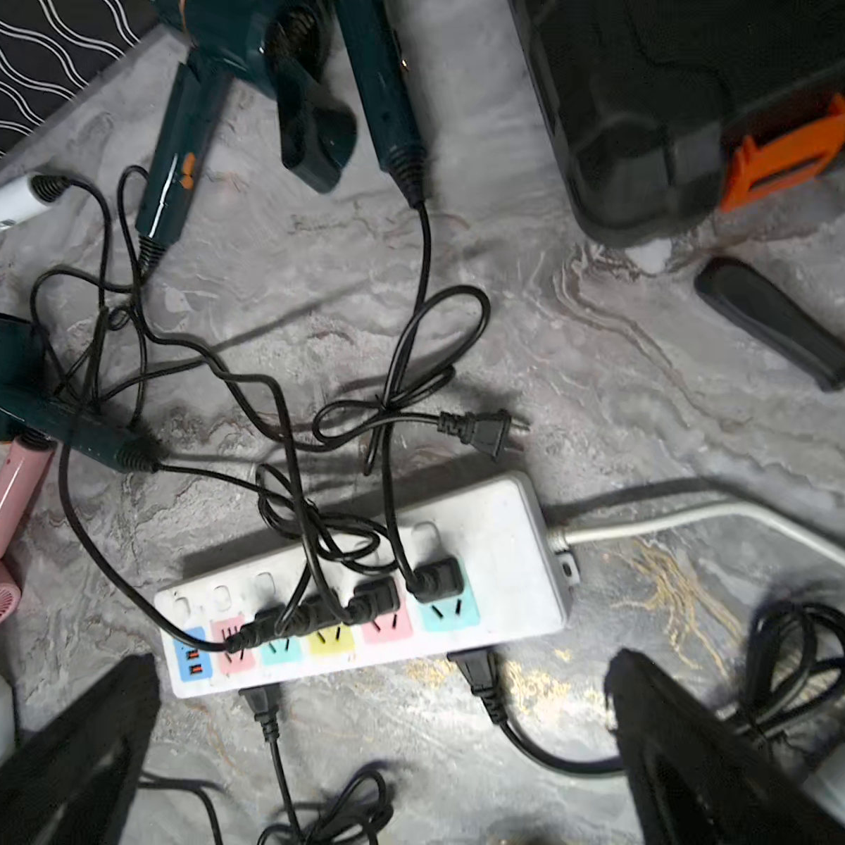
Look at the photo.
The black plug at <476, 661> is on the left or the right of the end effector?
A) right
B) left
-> A
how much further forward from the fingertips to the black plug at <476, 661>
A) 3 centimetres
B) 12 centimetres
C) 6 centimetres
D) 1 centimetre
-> B
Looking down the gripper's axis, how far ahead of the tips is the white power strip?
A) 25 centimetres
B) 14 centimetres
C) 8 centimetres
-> B
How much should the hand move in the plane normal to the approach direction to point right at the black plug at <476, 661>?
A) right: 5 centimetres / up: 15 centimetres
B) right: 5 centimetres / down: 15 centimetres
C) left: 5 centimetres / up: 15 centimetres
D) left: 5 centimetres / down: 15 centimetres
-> B
